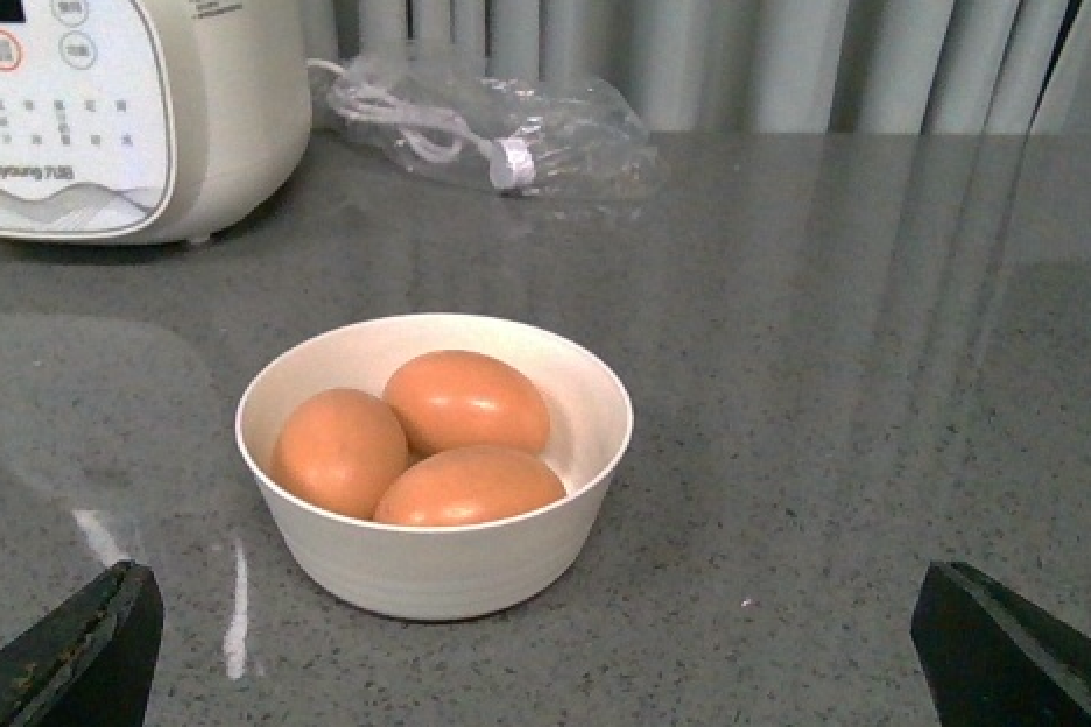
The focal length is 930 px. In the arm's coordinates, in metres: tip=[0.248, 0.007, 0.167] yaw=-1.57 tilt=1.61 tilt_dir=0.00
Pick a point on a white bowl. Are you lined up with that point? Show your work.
White bowl: at (434, 572)
Going straight down, the gripper lands: below the image
Gap right in the image ≈ -0.013 m
Gap up in the image ≈ 0.112 m
Image right, in the arm's axes = (cos(yaw), sin(yaw)) = (cos(-1.57), sin(-1.57)) = (0.001, -1.000)
Image up, in the arm's axes = (-sin(yaw), cos(yaw)) = (1.000, 0.001)
Move = gap right × image right + gap up × image up = -0.013 × (0.001, -1.000) + 0.112 × (1.000, 0.001) = (0.112, 0.013) m
New position = tip + move = (0.248, 0.007) + (0.112, 0.013) = (0.360, 0.020) m
Length of the move = √(0.112² + 0.013²) = 0.113 m
Lined up (within 0.02 m)? 0.113 ≥ 0.02, so no
